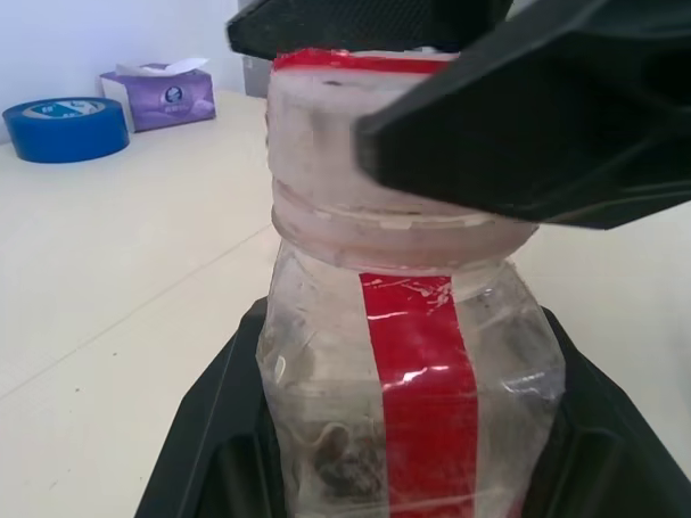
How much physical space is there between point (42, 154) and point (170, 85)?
0.180 metres

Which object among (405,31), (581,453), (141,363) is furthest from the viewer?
(141,363)

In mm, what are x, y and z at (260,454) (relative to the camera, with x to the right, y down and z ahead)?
(-11, 26, 60)

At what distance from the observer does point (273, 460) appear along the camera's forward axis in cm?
6.1

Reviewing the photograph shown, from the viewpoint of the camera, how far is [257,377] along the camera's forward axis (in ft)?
0.215

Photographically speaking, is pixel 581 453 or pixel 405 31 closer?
pixel 581 453

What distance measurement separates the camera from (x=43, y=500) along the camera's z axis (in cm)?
17.7

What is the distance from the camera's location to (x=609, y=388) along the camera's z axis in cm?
6.4

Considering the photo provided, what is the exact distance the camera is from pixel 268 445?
0.198 feet

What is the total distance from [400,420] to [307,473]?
1.6 centimetres

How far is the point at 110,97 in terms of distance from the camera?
0.583 m

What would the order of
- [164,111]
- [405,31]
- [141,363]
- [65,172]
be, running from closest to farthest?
[405,31], [141,363], [65,172], [164,111]

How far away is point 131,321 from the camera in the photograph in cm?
26.9

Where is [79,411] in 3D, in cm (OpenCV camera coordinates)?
(-12.7, 7.3, 21.4)

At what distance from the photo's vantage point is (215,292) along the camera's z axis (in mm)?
297

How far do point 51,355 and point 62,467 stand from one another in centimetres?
7.7

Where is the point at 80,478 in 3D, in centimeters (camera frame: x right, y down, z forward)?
(-11.0, 9.1, 18.5)

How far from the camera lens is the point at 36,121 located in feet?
1.542

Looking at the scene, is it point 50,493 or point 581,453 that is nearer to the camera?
point 581,453

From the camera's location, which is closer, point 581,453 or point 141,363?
point 581,453

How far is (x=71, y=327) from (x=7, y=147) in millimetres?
386

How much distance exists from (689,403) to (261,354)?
248 mm

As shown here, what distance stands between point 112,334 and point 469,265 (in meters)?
0.253
